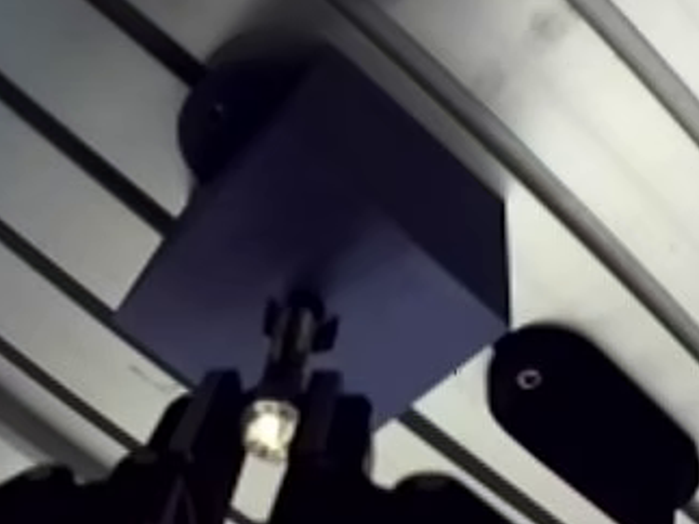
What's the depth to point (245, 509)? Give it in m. 0.348 m from the camera.
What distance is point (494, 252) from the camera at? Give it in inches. Somewhere near 8.7 in.
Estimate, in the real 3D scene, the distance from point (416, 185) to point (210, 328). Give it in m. My estimate is 0.064 m.
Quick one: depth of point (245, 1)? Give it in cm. 23.8 cm, roughly.
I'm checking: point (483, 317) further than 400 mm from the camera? no
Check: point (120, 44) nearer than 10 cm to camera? no
